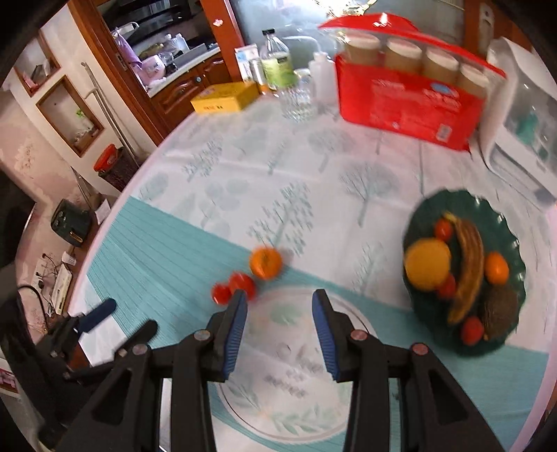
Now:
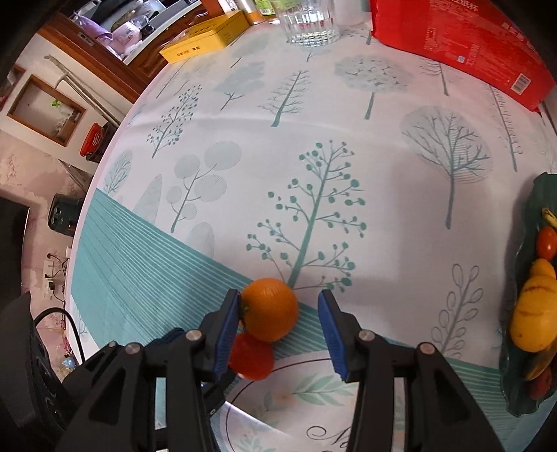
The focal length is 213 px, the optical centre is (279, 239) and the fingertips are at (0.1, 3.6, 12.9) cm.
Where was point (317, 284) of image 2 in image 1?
[285, 251]
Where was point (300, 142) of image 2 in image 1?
[282, 183]
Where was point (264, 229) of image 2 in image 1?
[258, 226]
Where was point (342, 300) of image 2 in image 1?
[298, 260]
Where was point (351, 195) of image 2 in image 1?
[305, 210]
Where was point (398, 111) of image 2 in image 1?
[340, 166]
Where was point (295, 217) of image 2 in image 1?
[275, 220]
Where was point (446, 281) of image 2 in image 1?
[358, 251]
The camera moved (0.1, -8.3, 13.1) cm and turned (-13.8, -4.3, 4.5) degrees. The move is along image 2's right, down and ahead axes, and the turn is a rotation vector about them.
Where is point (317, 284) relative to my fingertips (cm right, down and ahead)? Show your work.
In image 1: (285, 251)
Lens distortion: small
Without the rotation = (285, 251) rotated by (13.8, 4.3, -4.5) degrees = (300, 198)
Parallax in y = 198 - 284 = -86 px
Pixels from centre = 198 - 239 = -41 px
Depth = (focal length · move down - pixels from centre · move ahead) / parallax = (213 · (-8.3) - (-41) · 13.1) / (-86) = (-1767.9 - (-537.1)) / (-86) = -1230.8 / (-86) = 14.3 cm
Right of the camera = (x - centre x) · depth / focal length = (317 - 279) · 14.3 / 213 = 2.6 cm
Down from the camera = (y - centre y) · depth / focal length = (284 - 239) · 14.3 / 213 = 3.0 cm
From the fingertips = (right, down, depth) - fingertips = (2.6, 3.0, 14.3) - (0.1, 3.6, 12.9) = (2.5, -0.6, 1.4) cm
Would closing now pinch that exact spot? maybe
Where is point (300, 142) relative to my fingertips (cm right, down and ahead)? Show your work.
In image 1: (282, 183)
Lens distortion: too large to triangulate
Depth ≈ 16.7 cm
Right of the camera ≈ 1.8 cm
Down from the camera ≈ -8.2 cm
From the fingertips = (right, down, depth) - fingertips = (1.8, -8.2, 16.7) - (0.1, 3.6, 12.9) = (1.7, -11.8, 3.8) cm
Would closing now pinch that exact spot? no
